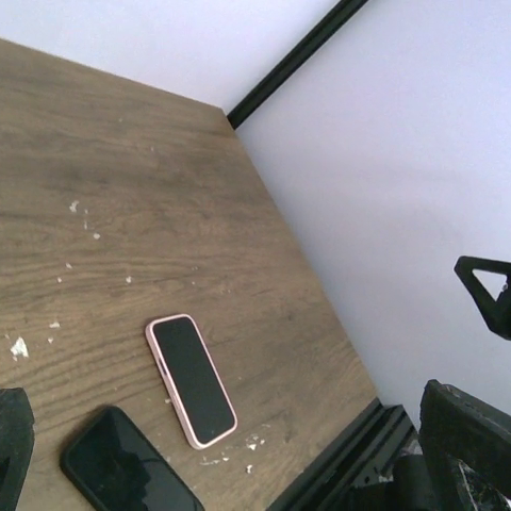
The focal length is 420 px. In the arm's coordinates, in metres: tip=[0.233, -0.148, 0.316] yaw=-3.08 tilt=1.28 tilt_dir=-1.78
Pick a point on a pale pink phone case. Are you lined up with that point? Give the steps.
Pale pink phone case: pixel (160, 361)
Spot straight below the gripper: left of the picture
Gap right in the picture ~ 0.162 m
Gap up in the picture ~ 0.194 m
Picture right, in the arm's axes = (cos(yaw), sin(yaw)) = (cos(-3.08), sin(-3.08)) = (-0.998, -0.062)
Picture up, in the arm's axes = (-sin(yaw), cos(yaw)) = (0.062, -0.998)
Move = gap right * picture right + gap up * picture up = 0.162 * (-0.998, -0.062) + 0.194 * (0.062, -0.998) = (-0.150, -0.204) m
Goal = tip + move = (0.233, -0.148) + (-0.150, -0.204) = (0.083, -0.352) m
Distance to move = sqrt((-0.150)**2 + (-0.204)**2) = 0.253 m
Lined up (within 0.02 m)? 0.253 >= 0.02, so no
